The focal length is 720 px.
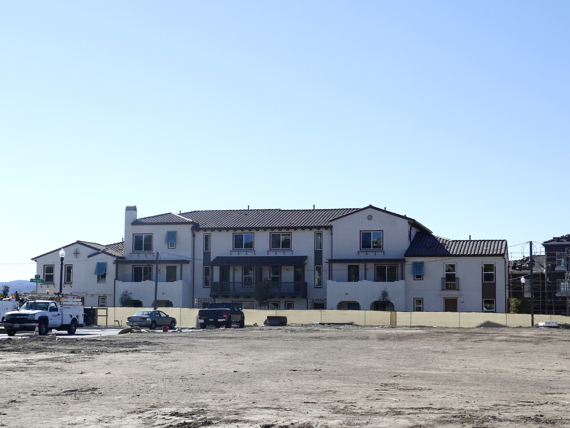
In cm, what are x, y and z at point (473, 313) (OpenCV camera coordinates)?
(1253, 659, 4772)

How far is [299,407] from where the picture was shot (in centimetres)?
1147

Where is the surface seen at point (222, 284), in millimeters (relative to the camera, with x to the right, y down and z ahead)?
(-5321, 6078, 61654)

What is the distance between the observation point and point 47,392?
43.4ft

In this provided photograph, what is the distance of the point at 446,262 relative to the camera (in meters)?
56.8

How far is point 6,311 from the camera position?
147 feet

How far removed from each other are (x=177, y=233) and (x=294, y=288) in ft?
38.5

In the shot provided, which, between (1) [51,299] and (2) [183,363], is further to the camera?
(1) [51,299]

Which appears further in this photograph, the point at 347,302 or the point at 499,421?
the point at 347,302

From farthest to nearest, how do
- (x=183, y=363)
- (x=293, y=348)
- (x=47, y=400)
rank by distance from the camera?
(x=293, y=348) → (x=183, y=363) → (x=47, y=400)

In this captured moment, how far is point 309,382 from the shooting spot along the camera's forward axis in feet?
48.9

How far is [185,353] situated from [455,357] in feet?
28.0

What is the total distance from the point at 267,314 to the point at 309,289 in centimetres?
884

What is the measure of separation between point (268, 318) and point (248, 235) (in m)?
14.5

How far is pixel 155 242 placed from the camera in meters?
63.9

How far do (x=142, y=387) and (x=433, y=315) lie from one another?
36963 mm

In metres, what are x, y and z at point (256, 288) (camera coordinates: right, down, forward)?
(-2.45, 6.26, 60.81)

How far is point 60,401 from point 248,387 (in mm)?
3701

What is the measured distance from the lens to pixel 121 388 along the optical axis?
1382 cm

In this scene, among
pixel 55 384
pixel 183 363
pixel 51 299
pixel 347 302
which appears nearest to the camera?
pixel 55 384

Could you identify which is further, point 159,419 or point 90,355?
point 90,355

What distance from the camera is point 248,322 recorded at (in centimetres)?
5275

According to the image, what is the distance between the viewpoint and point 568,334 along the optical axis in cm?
3694
